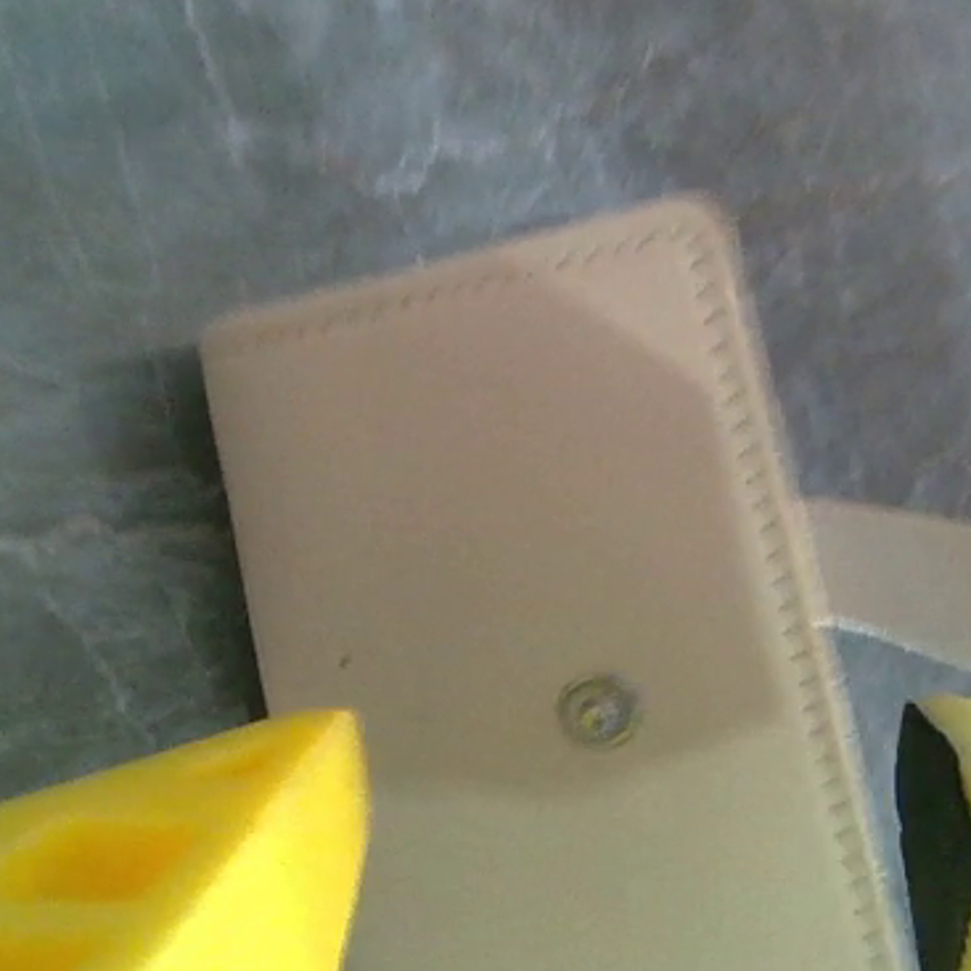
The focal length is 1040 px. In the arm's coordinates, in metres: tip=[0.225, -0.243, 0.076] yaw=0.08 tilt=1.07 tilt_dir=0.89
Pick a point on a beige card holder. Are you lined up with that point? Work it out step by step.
Beige card holder: at (527, 546)
Where the gripper would land if lowered vertically: (391, 732)
Error right in the picture ≈ 0.008 m
Error up in the picture ≈ 0.019 m
Picture right, in the arm's axes = (cos(yaw), sin(yaw)) = (cos(0.08), sin(0.08)) = (0.997, 0.080)
Picture up, in the arm's axes = (-sin(yaw), cos(yaw)) = (-0.080, 0.997)
Move = error right · picture right + error up · picture up = 0.008 · (0.997, 0.080) + 0.019 · (-0.080, 0.997) = (0.006, 0.020) m
Goal = tip + move = (0.225, -0.243) + (0.006, 0.020) = (0.231, -0.223) m
Distance to move = √(0.006² + 0.020²) = 0.021 m
Lined up (within 0.02 m)? 0.021 ≥ 0.02, so no
